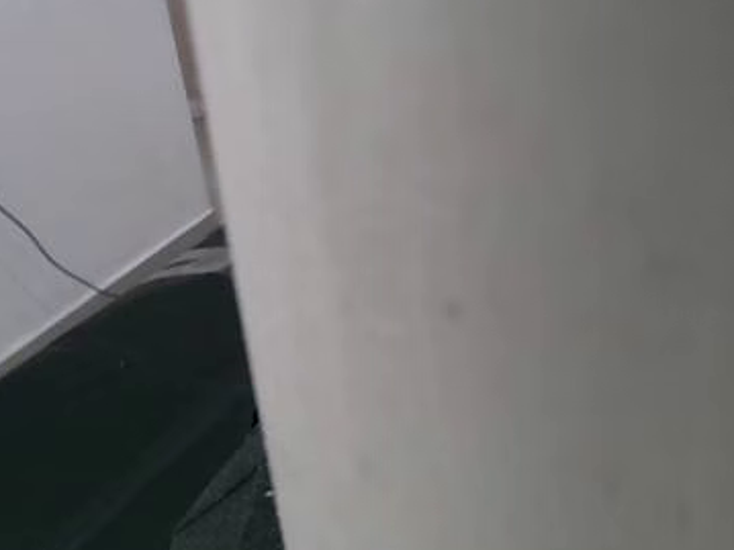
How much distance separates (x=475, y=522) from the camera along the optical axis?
52mm

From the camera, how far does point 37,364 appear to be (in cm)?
49.3

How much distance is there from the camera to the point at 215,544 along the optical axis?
71 millimetres

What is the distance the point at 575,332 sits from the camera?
0.156ft

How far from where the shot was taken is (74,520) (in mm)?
379

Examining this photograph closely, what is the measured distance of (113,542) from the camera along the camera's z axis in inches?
14.29

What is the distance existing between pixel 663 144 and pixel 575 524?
0.079 feet

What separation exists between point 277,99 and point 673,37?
2.3 cm

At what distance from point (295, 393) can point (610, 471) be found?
0.068ft

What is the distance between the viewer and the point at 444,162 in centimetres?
4.6

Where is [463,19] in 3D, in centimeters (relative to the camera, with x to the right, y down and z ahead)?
(0.5, -1.3, 4.3)

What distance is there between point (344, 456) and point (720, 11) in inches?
1.37

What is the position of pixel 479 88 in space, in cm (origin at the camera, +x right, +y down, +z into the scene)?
(0.6, -1.0, 4.4)

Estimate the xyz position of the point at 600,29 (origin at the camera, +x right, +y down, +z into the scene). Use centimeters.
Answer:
(1.2, -1.3, 4.1)

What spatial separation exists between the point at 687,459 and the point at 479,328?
0.015 m

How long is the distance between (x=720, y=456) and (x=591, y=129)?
0.022 m

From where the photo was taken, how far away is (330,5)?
4.5 cm

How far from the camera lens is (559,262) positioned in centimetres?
4.6
